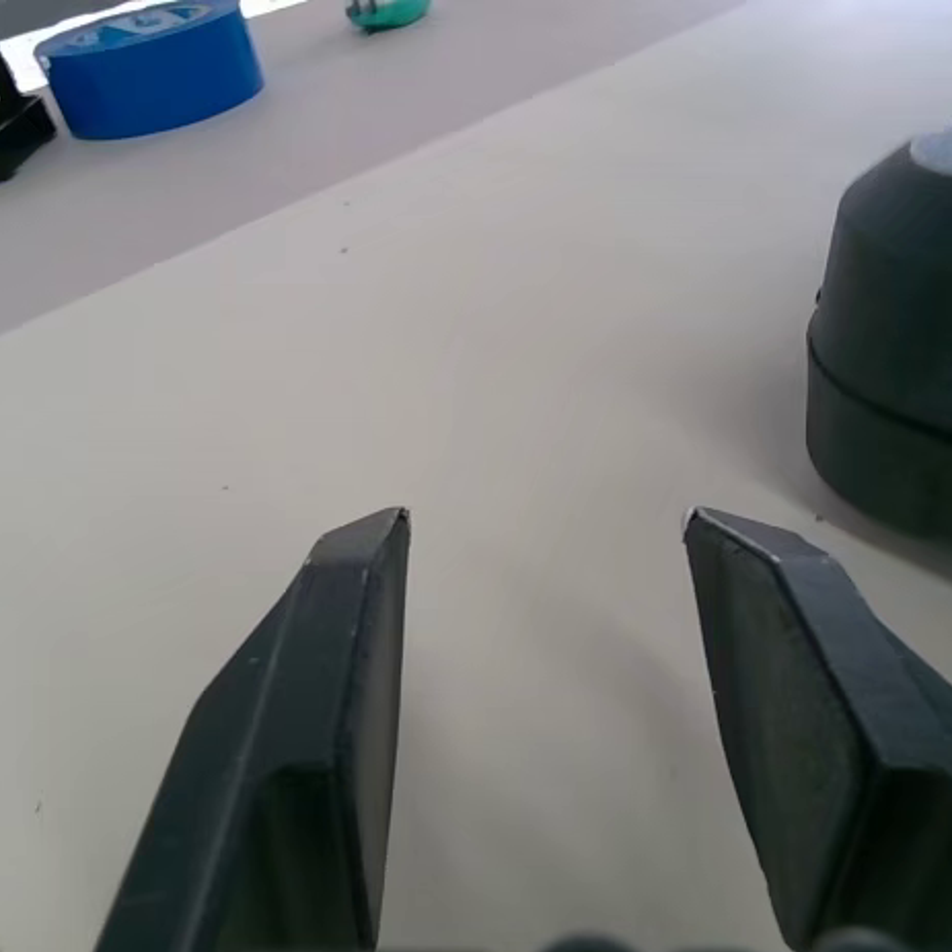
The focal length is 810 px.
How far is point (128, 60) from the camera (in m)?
0.417
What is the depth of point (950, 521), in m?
0.137
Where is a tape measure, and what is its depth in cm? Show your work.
Location: (188, 52)
Opposite edges: (59, 100), (248, 37)
Apparent size = √((248 - 59)² + (100 - 37)²) = 199 px
Real size ≈ 10.9 cm
Distance from the camera = focal length · real size / apparent size = 810 · 10.9 / 199 = 44.4 cm
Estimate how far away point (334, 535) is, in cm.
10.1
